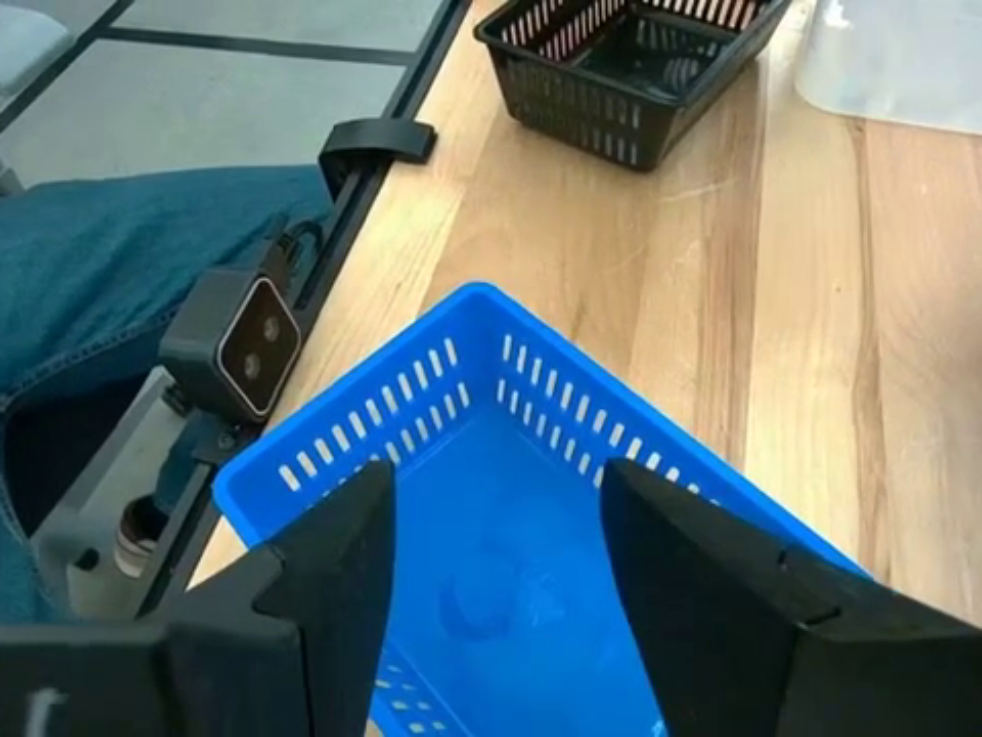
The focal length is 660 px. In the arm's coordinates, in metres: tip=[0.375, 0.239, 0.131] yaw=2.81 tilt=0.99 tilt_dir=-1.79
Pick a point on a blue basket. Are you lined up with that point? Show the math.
Blue basket: at (479, 402)
Spot straight below the gripper: (533, 658)
Offset right in the picture ≈ -0.013 m
Offset up in the picture ≈ 0.092 m
Picture right, in the arm's axes = (cos(yaw), sin(yaw)) = (cos(2.81), sin(2.81)) = (-0.946, 0.326)
Picture up, in the arm's axes = (-sin(yaw), cos(yaw)) = (-0.326, -0.946)
Move = offset right * picture right + offset up * picture up = -0.013 * (-0.946, 0.326) + 0.092 * (-0.326, -0.946) = (-0.018, -0.091) m
New position = tip + move = (0.375, 0.239) + (-0.018, -0.091) = (0.357, 0.148) m
Length of the move = sqrt((-0.018)^2 + (-0.091)^2) = 0.093 m
Lined up (within 0.02 m)? 0.093 >= 0.02, so no
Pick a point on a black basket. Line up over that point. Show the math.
Black basket: at (639, 68)
Spot straight below the gripper: (533, 658)
Offset right in the picture ≈ 0.085 m
Offset up in the picture ≈ 0.311 m
Picture right, in the arm's axes = (cos(yaw), sin(yaw)) = (cos(2.81), sin(2.81)) = (-0.946, 0.326)
Picture up, in the arm's axes = (-sin(yaw), cos(yaw)) = (-0.326, -0.946)
Move = offset right * picture right + offset up * picture up = 0.085 * (-0.946, 0.326) + 0.311 * (-0.326, -0.946) = (-0.182, -0.266) m
New position = tip + move = (0.375, 0.239) + (-0.182, -0.266) = (0.193, -0.027) m
Length of the move = sqrt((-0.182)^2 + (-0.266)^2) = 0.322 m
Lined up before moving (within 0.02 m)? 0.322 >= 0.02, so no
